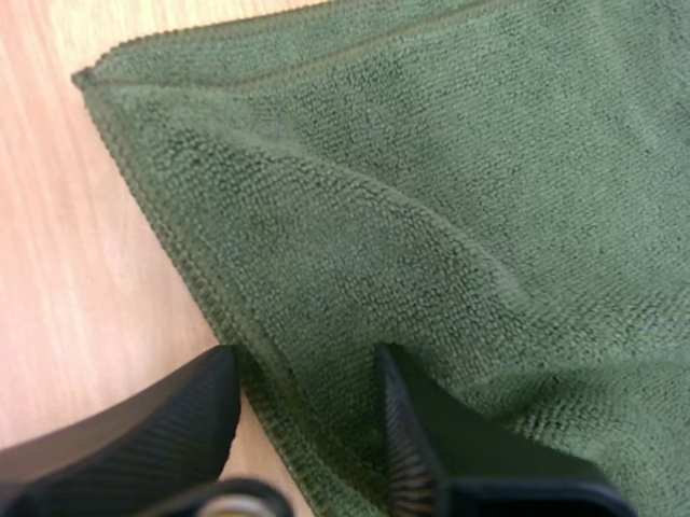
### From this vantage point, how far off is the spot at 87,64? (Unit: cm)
approx. 13.0 centimetres

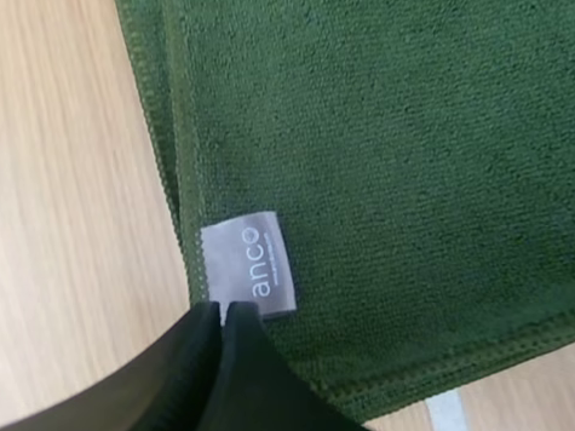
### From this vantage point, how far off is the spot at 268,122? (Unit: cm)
approx. 17.0 centimetres

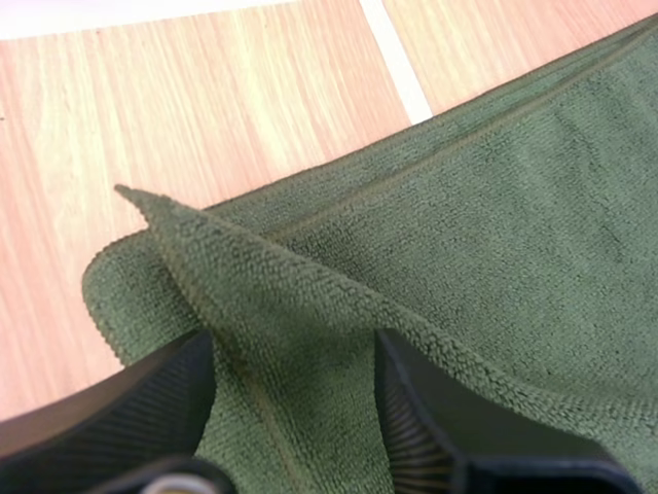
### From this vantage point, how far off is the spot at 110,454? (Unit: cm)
approx. 7.0 centimetres

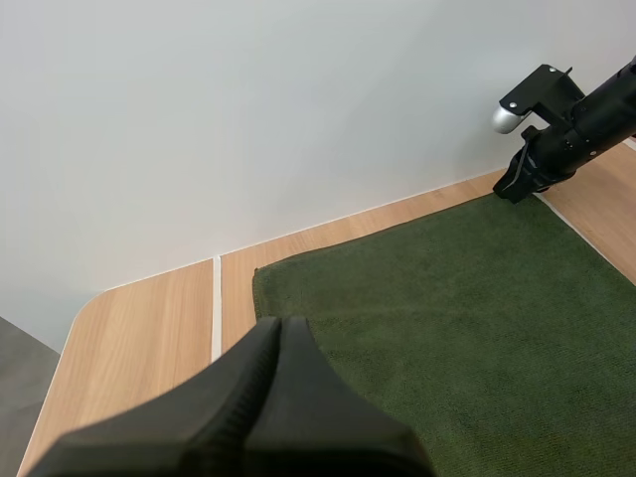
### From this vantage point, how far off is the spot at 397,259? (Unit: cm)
approx. 48.2 centimetres

